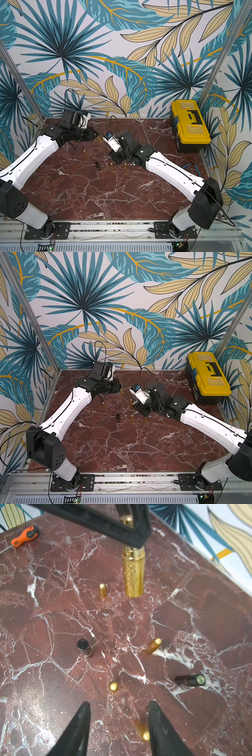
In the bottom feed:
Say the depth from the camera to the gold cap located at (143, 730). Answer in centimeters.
22.0cm.

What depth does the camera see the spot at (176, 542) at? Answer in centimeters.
45.6cm.

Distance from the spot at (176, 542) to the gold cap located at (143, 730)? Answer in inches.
19.1in.

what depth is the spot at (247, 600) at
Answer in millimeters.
406mm.

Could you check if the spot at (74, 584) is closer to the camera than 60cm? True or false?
True.

